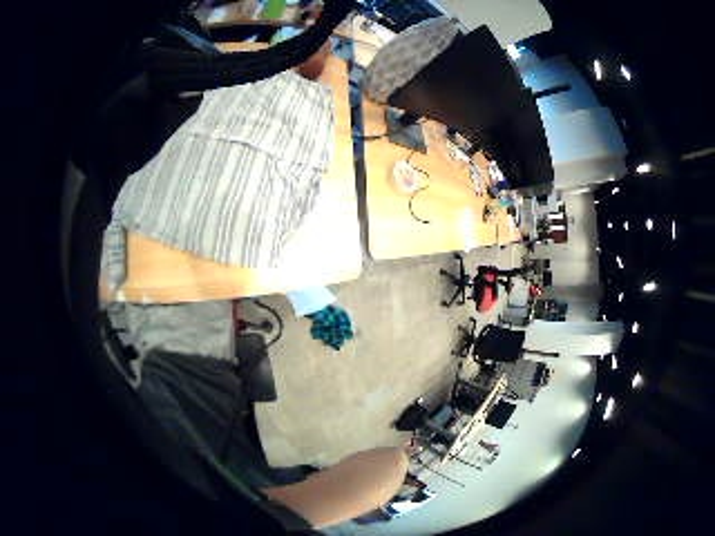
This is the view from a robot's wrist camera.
The camera sees the point at column 264, row 141 at a depth of 30.8 cm.
The range from the camera to the point at column 363, row 222 is 52.8 cm.
A string stretched from the point at column 264, row 141 to the point at column 360, row 331 would measure 145.7 cm.
